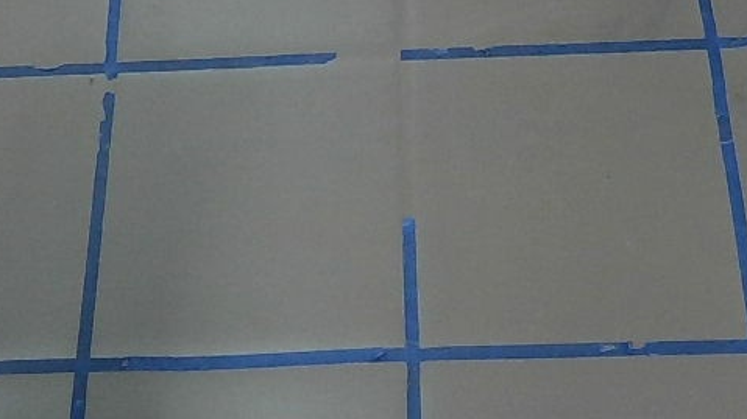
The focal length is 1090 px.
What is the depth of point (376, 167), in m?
0.844
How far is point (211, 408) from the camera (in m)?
0.776
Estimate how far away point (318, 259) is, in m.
0.818
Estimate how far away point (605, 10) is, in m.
0.894
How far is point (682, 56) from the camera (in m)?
0.869
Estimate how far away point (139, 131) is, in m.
0.867
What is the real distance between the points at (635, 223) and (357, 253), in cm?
20.9
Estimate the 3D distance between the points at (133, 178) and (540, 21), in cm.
34.9
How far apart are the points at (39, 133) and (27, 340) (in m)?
0.165
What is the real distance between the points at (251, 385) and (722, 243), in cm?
36.0
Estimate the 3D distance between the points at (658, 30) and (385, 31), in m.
0.221
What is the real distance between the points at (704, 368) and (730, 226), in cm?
10.7
